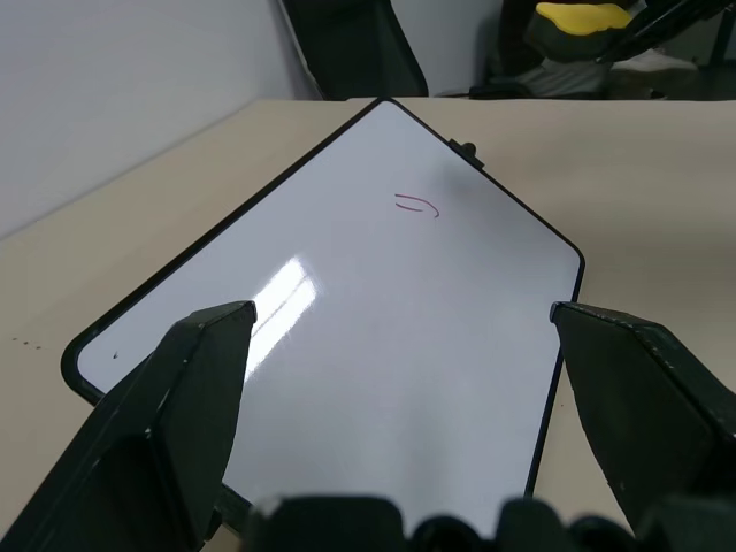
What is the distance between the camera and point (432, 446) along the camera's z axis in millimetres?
213

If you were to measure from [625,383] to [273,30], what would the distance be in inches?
38.43

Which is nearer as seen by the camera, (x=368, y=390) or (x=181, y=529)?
(x=181, y=529)

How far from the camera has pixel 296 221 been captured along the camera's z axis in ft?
0.82

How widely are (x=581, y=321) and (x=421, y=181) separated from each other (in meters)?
0.24

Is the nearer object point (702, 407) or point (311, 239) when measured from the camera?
point (702, 407)

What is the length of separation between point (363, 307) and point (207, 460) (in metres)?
0.17

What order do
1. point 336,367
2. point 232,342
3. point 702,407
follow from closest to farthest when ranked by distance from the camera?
point 702,407, point 232,342, point 336,367

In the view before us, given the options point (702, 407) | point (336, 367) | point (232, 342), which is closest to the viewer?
point (702, 407)

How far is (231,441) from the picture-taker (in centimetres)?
8.5

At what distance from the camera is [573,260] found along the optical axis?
1.151ft

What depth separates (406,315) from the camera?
252 millimetres

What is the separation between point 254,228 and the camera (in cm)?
23.5

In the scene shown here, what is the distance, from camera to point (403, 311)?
0.830 feet

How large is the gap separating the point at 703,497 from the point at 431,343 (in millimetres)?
188

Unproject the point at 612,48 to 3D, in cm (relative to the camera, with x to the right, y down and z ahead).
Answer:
(11.9, -11.4, 22.1)

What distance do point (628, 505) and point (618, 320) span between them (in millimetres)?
31

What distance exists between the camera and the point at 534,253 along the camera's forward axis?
13.34 inches

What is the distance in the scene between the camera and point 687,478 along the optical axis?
0.06m

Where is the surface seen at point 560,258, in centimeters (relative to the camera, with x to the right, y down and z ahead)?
(14.5, -1.5, 34.7)

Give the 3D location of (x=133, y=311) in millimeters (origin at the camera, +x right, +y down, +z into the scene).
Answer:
(-96, 13, 181)

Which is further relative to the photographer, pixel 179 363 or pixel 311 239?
pixel 311 239

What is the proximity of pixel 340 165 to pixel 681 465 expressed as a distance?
0.841ft
